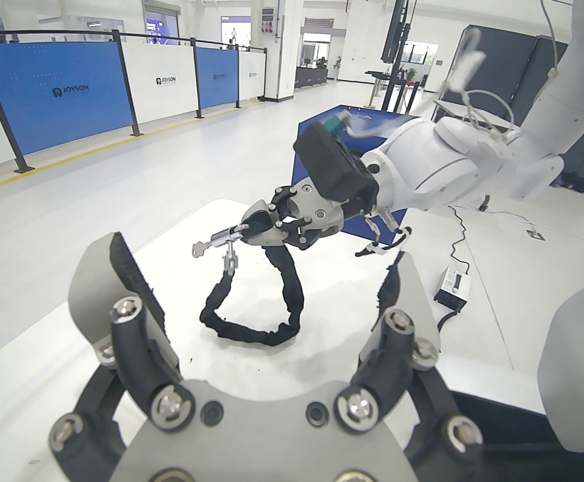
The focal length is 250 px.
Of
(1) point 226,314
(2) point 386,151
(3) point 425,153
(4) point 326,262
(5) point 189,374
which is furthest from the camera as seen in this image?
(4) point 326,262

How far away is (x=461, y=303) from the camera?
4.202 ft

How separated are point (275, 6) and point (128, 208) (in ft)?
16.115

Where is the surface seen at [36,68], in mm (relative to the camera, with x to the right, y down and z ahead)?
(-2145, -1472, 1688)

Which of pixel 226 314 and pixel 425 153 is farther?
pixel 226 314

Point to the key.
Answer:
(199,248)

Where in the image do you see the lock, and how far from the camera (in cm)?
[229,235], 27.4 cm

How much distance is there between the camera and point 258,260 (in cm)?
55.1

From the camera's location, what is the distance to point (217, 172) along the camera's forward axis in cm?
229.1

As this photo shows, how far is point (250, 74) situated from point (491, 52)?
147.64 inches

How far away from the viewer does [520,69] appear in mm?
2570

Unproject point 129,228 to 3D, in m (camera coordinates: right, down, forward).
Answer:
(-1.047, -0.083, 1.478)

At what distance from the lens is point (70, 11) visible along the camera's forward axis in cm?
290.5

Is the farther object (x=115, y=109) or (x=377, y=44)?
(x=377, y=44)

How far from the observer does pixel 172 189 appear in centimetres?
194.8

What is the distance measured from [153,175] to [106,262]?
2410 mm

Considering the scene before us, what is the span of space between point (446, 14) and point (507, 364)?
6187mm

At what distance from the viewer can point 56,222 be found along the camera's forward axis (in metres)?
1.418

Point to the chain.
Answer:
(261,335)

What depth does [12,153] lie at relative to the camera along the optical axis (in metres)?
1.691
